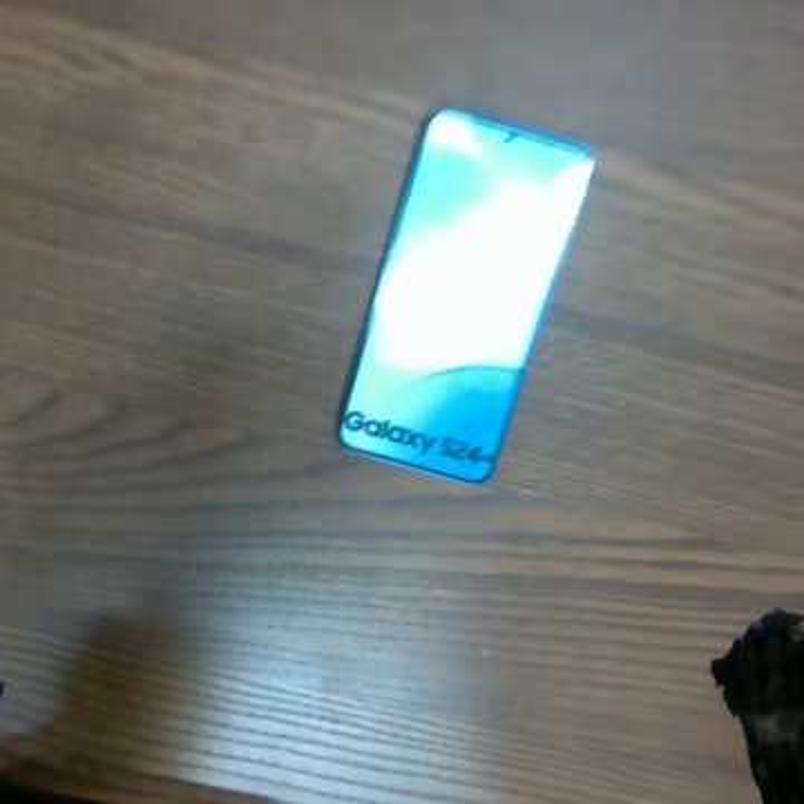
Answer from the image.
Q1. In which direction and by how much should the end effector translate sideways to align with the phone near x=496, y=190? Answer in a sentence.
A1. To line the gripper up with the phone, it needs to move 69 mm to the right.

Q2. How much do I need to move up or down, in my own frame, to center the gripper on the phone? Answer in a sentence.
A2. From the hand camera's perspective, the phone is offset from the gripper centerline by 15 mm up.

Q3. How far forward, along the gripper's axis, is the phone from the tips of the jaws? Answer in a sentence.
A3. Depth-wise, along the approach, the phone lies in front of the fingers by 261 mm.

